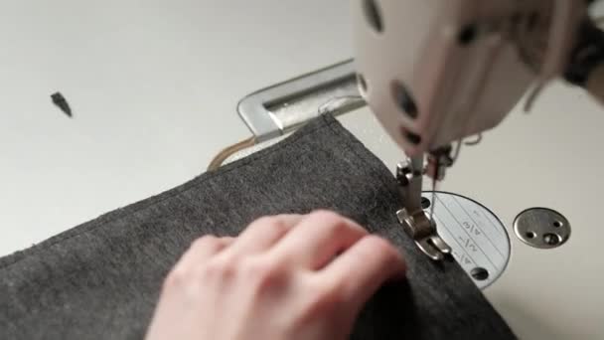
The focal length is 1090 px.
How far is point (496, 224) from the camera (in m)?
0.55
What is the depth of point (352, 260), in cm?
45.4
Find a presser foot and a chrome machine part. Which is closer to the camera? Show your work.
Presser foot: pixel (424, 234), depth ≈ 52.0 cm
Chrome machine part: pixel (301, 100), depth ≈ 63.6 cm
Comparison: 52.0 < 63.6
Closer: presser foot
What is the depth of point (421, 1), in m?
0.40
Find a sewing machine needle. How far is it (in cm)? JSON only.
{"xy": [433, 200], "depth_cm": 53.9}
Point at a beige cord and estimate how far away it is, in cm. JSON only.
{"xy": [230, 152], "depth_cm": 59.9}
